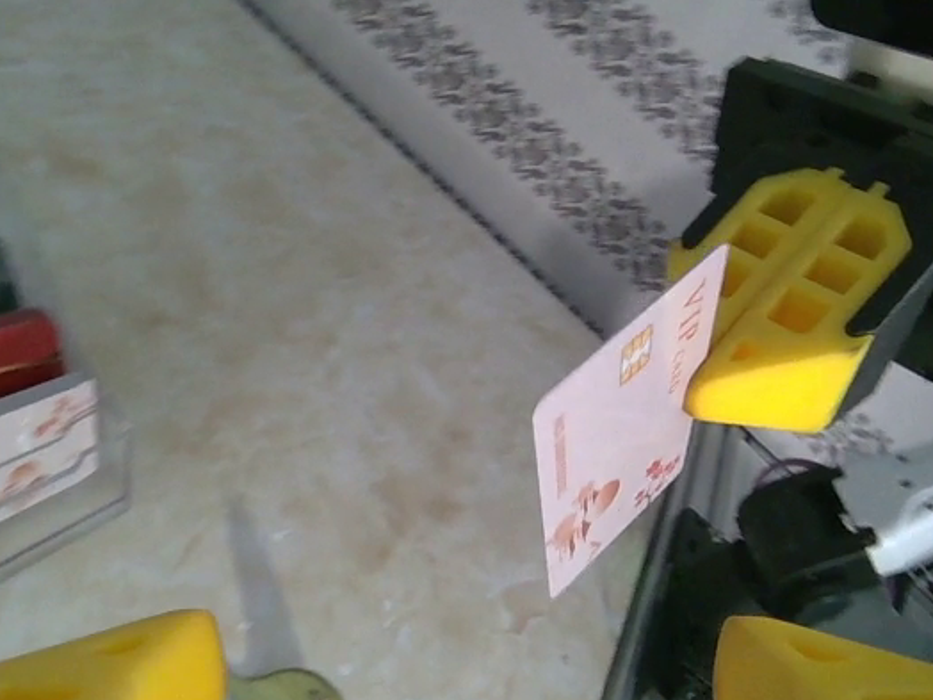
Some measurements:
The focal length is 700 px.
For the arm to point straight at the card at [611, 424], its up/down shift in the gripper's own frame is 0.4 centimetres up.
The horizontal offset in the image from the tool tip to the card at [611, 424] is 2.9 centimetres right.
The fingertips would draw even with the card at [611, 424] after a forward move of 5.7 centimetres.
